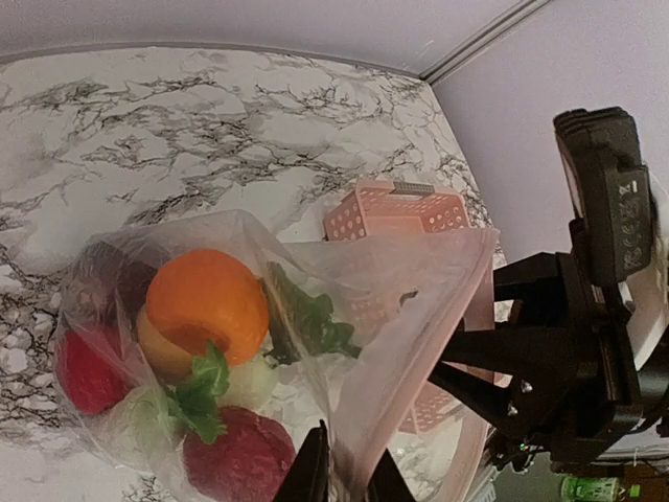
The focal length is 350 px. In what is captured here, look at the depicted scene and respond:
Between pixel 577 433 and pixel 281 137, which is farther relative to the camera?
pixel 281 137

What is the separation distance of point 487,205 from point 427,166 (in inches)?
8.58

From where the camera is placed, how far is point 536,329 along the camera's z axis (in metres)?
0.12

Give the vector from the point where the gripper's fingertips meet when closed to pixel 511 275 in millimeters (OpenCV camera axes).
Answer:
(82, -45, 65)

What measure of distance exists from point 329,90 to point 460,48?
371mm

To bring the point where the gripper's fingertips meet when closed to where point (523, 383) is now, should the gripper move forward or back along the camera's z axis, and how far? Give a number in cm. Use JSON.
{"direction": "forward", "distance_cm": 4.1}

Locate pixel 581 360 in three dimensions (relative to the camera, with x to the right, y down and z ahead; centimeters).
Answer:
(9.1, 3.9, 10.8)

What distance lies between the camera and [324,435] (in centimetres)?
8.6

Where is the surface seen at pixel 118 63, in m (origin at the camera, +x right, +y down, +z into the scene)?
(-0.272, -0.238, 0.328)

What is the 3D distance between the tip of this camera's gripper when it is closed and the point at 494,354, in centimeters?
7.0

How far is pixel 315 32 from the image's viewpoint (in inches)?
19.72

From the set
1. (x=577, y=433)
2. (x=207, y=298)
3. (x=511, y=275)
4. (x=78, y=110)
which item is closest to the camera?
(x=577, y=433)

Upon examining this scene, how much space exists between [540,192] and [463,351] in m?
0.65

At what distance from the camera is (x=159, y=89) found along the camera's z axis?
1.164 ft

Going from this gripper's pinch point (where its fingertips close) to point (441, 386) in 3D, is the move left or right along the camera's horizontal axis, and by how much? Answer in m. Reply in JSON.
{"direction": "right", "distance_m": 0.047}

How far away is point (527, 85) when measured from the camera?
605mm

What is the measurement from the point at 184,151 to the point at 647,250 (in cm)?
40.5

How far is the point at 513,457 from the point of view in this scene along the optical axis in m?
0.54

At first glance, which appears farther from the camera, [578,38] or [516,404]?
[578,38]

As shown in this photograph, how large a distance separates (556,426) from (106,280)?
0.34m

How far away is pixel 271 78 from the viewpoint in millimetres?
462

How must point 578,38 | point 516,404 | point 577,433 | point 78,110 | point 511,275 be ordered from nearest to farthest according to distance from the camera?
point 577,433, point 516,404, point 511,275, point 78,110, point 578,38

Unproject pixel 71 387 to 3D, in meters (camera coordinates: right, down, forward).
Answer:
(-0.203, 0.098, 0.201)

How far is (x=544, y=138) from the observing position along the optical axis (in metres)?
0.61

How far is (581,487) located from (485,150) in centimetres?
87.8

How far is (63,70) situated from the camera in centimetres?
28.3

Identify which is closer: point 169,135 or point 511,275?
point 511,275
